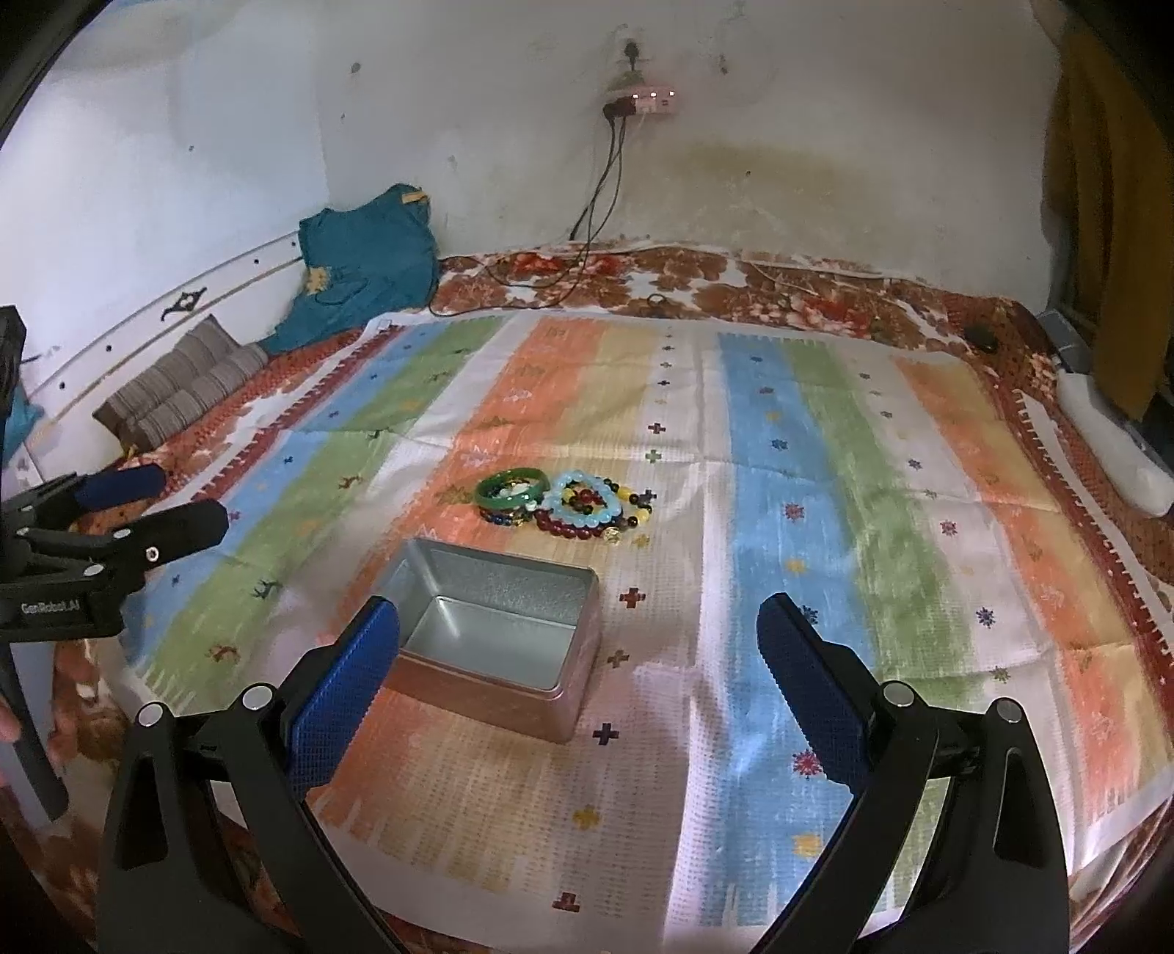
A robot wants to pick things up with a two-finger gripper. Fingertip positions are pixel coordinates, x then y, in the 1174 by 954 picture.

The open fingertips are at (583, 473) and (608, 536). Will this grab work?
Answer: Yes

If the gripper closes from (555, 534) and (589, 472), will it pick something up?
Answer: Yes

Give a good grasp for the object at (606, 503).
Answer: [[552, 533], [601, 475]]

